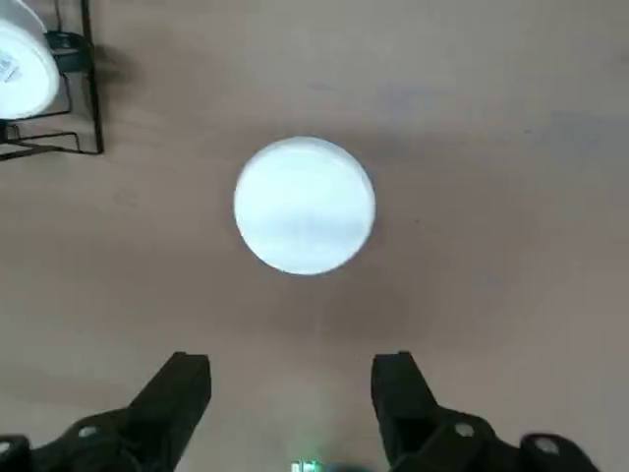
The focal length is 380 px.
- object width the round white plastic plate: 0.175 meters.
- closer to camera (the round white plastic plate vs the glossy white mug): The glossy white mug.
